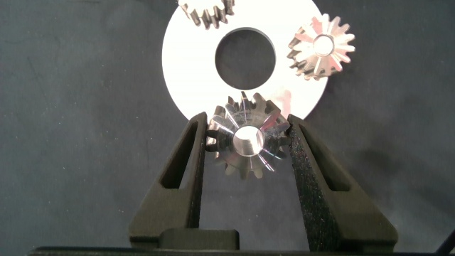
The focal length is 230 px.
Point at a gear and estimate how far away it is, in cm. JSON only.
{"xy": [247, 139], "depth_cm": 11.2}
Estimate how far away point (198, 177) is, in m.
0.088
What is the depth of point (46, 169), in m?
0.209
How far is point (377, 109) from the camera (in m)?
0.198
